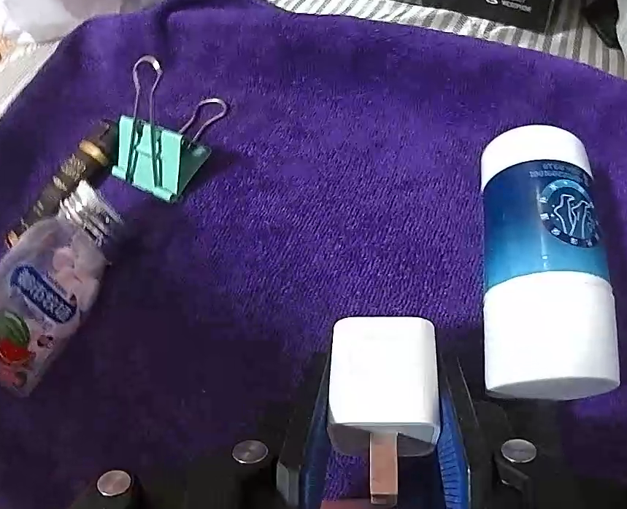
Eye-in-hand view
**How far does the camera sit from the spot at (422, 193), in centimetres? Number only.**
15.1

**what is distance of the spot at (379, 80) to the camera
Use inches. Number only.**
6.3

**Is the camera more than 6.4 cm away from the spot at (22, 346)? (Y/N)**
Y.

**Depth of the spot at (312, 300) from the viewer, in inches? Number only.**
5.6

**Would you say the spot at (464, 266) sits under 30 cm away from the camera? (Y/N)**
Y.

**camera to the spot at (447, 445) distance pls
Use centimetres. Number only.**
8.9

